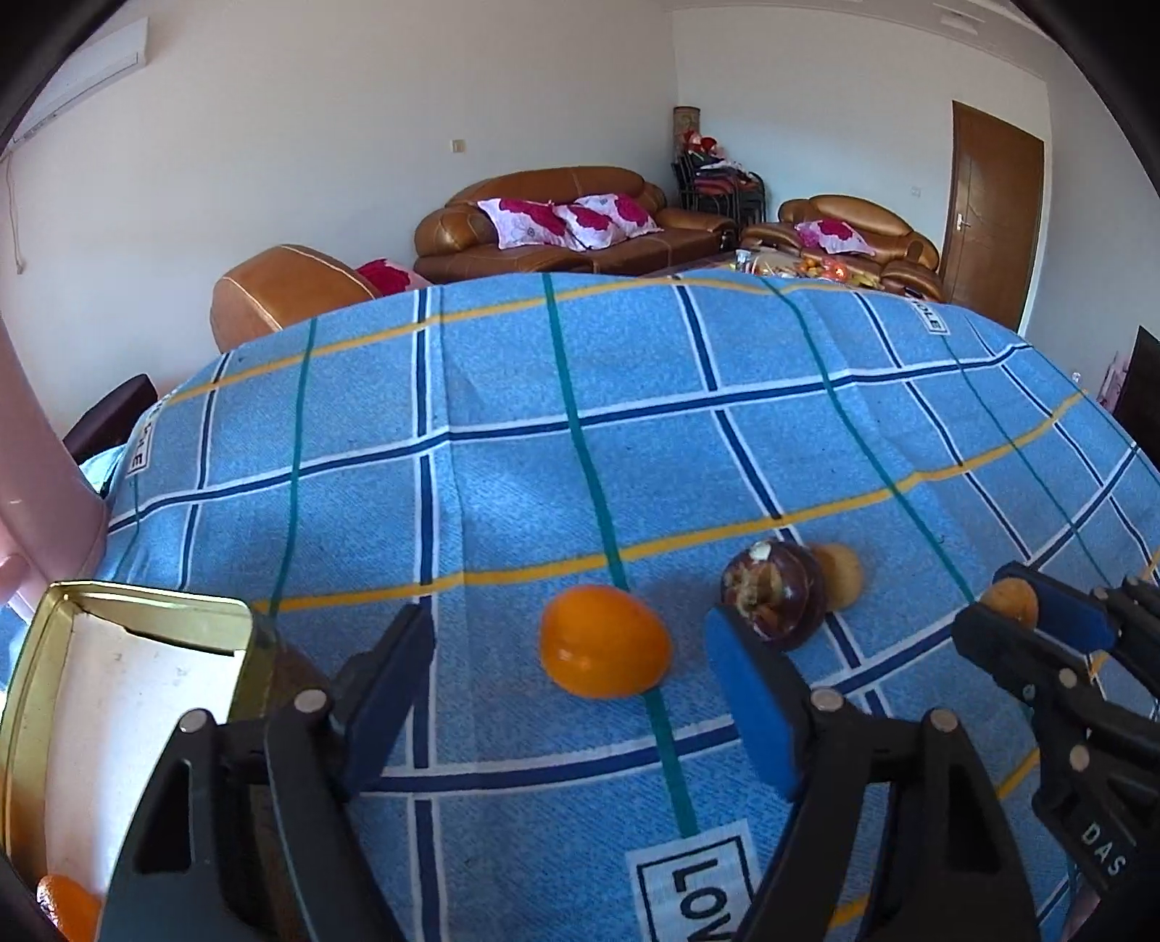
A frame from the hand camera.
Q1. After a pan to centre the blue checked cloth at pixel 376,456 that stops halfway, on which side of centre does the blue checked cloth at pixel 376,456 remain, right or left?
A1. Left.

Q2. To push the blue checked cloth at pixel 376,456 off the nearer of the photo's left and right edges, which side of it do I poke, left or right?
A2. Right.

